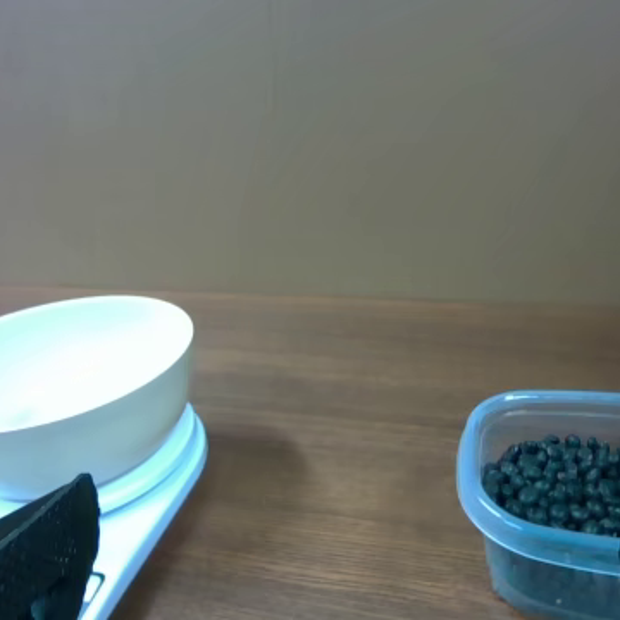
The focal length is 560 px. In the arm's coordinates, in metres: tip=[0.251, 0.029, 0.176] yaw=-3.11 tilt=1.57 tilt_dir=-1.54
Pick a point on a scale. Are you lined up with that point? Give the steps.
Scale: pixel (143, 496)
Where the gripper would land if lowered straight down: below the picture
Offset right in the picture: about -0.143 m
Offset up in the picture: about 0.183 m
Picture right, in the arm's axes = (cos(yaw), sin(yaw)) = (cos(-3.11), sin(-3.11)) = (-1.000, -0.032)
Picture up, in the arm's axes = (-sin(yaw), cos(yaw)) = (0.032, -1.000)
Move = offset right * picture right + offset up * picture up = -0.143 * (-1.000, -0.032) + 0.183 * (0.032, -1.000) = (0.149, -0.178) m
Target = tip + move = (0.251, 0.029) + (0.149, -0.178) = (0.400, -0.149) m
Distance to move = sqrt(0.149^2 + (-0.178)^2) = 0.232 m
Lined up (within 0.02 m)? 0.232 >= 0.02, so no
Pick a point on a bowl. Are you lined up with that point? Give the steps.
Bowl: pixel (40, 398)
Where the gripper would land if lowered straight down: below the picture
Offset right in the picture: about -0.240 m
Offset up in the picture: about 0.257 m
Picture right, in the arm's axes = (cos(yaw), sin(yaw)) = (cos(-3.11), sin(-3.11)) = (-1.000, -0.032)
Picture up, in the arm's axes = (-sin(yaw), cos(yaw)) = (0.032, -1.000)
Move = offset right * picture right + offset up * picture up = -0.240 * (-1.000, -0.032) + 0.257 * (0.032, -1.000) = (0.248, -0.249) m
Target = tip + move = (0.251, 0.029) + (0.248, -0.249) = (0.499, -0.220) m
Distance to move = sqrt(0.248^2 + (-0.249)^2) = 0.351 m
Lined up (within 0.02 m)? 0.351 >= 0.02, so no
